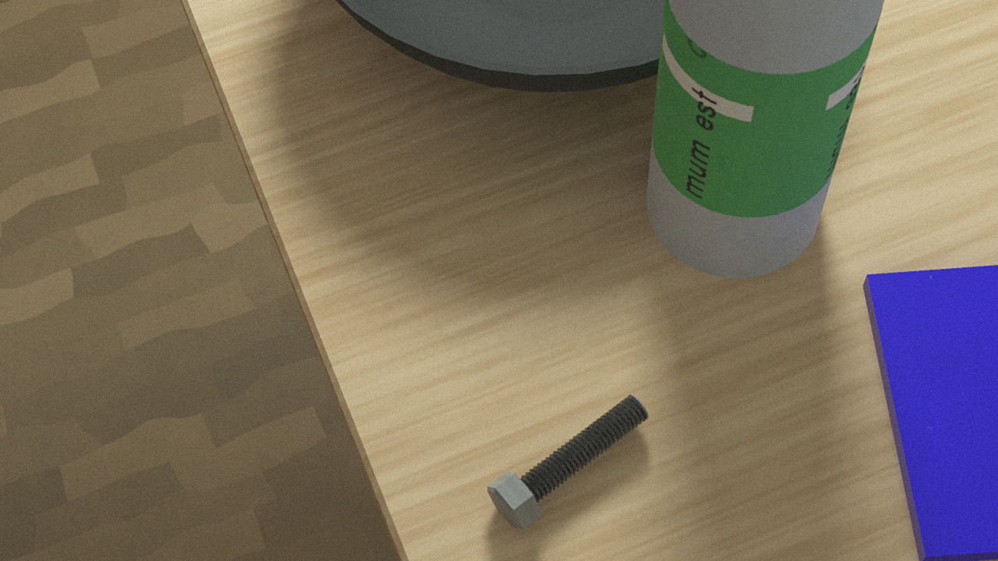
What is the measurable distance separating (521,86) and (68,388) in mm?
1105

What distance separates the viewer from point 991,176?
0.515m

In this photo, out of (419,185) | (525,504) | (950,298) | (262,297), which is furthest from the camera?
(262,297)

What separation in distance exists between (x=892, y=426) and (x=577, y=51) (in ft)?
0.580

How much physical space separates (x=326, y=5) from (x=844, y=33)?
0.237 m

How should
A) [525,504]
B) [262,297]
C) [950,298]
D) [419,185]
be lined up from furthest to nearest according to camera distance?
[262,297] → [419,185] → [950,298] → [525,504]

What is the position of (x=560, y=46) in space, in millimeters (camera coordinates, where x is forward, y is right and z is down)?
(542, 23, -86)

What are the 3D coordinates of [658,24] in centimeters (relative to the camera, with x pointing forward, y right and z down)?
(54.3, 5.9, -9.4)

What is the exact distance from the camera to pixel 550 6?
0.553 metres

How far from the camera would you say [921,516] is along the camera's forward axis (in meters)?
0.449

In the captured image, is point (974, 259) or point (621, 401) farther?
point (974, 259)

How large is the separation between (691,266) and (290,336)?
1.047 metres

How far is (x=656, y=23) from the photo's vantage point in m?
0.544

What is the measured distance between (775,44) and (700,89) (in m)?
0.035

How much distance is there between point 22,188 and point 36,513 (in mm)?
379

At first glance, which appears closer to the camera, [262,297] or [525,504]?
[525,504]

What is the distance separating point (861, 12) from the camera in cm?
38.5

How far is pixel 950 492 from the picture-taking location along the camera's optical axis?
452 mm

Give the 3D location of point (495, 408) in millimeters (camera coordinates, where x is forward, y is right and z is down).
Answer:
(480, -1, 42)

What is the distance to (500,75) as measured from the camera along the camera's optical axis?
0.485 metres

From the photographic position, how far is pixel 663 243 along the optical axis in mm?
506

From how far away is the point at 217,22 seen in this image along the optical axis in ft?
1.838

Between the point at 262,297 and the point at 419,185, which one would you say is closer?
the point at 419,185
